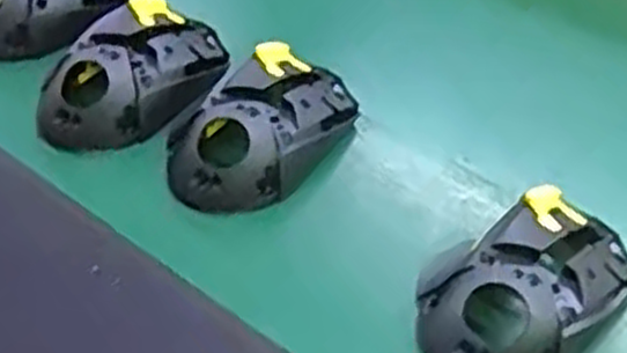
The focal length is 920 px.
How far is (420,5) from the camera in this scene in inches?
32.42

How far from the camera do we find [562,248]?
41.7 cm

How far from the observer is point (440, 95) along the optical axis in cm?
84.2

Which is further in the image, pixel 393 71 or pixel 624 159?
pixel 393 71

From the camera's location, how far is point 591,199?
78.1cm

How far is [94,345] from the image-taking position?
1.231 ft

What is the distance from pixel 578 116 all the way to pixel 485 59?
0.295 feet

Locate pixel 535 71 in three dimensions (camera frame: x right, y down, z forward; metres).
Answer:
(0.182, -0.087, 0.779)

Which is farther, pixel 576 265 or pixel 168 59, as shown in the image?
pixel 168 59

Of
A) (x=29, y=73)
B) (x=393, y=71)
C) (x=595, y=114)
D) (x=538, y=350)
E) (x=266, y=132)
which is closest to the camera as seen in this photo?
(x=538, y=350)

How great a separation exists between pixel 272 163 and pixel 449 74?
41.3 centimetres

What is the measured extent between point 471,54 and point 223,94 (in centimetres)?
38.7

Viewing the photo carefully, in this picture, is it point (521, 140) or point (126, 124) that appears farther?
point (521, 140)

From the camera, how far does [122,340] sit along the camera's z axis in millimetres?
377

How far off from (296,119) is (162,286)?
0.383ft

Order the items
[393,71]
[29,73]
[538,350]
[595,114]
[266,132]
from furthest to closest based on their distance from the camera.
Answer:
[393,71] → [595,114] → [29,73] → [266,132] → [538,350]

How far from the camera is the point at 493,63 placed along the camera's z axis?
0.794 m

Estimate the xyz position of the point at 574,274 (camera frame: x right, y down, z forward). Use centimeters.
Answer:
(11.1, 4.2, 40.5)

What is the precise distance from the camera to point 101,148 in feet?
1.531

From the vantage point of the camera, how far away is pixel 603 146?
2.532 feet

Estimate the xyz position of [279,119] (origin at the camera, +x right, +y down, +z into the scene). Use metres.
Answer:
(-0.017, -0.028, 0.460)

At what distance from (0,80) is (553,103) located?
462 millimetres

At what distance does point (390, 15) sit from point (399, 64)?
4.6cm
